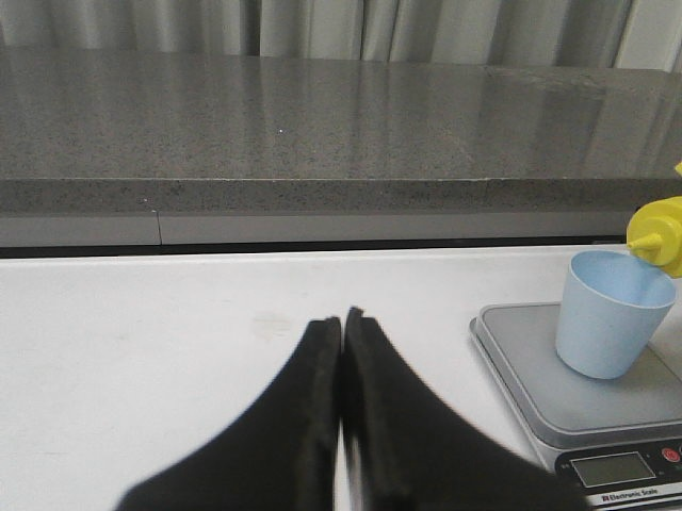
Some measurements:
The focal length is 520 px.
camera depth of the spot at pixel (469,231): 25.4 inches
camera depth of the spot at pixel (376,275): 23.1 inches
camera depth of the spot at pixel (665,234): 15.2 inches
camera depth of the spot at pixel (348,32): 42.3 inches
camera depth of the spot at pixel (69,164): 22.3 inches
